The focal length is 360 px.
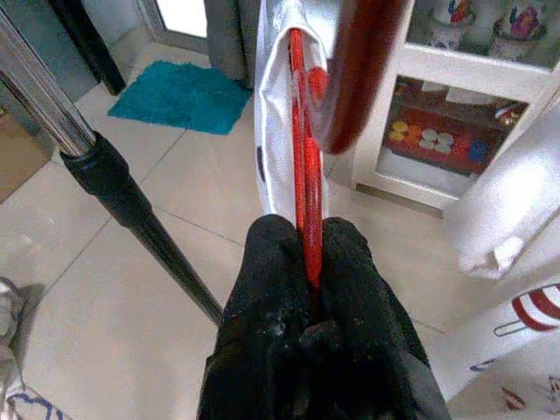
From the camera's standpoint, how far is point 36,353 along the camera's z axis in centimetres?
84.8

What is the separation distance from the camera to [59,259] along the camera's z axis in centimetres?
97.3

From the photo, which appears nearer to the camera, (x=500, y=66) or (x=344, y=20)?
(x=344, y=20)

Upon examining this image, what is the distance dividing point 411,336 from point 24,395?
1.05m

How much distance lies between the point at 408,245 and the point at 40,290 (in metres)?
0.97

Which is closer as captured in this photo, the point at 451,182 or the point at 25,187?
the point at 451,182

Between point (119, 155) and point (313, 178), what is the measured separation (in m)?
0.21

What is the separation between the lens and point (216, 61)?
109.1 centimetres

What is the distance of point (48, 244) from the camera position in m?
1.00

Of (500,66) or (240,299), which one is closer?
(240,299)

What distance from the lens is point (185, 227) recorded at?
38.55 inches

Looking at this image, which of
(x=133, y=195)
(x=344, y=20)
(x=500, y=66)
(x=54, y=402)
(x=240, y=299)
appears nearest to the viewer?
(x=344, y=20)

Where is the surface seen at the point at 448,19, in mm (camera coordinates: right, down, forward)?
(288, -324, 605)

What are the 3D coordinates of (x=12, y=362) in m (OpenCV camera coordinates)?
(-0.638, 0.369, 0.828)

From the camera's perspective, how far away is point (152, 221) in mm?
294

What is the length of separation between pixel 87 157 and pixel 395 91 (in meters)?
0.68

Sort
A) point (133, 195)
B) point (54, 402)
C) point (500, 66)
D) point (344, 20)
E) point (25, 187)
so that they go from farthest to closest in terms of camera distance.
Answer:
point (25, 187), point (54, 402), point (500, 66), point (133, 195), point (344, 20)

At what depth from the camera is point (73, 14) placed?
1.10 meters

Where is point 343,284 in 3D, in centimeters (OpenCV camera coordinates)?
(1.2, 1.5, 6.7)

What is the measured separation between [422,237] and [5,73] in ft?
2.94

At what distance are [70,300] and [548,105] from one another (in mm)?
1130

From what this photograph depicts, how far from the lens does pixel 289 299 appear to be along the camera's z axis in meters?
0.06

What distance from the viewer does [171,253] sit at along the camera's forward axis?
1.090 ft
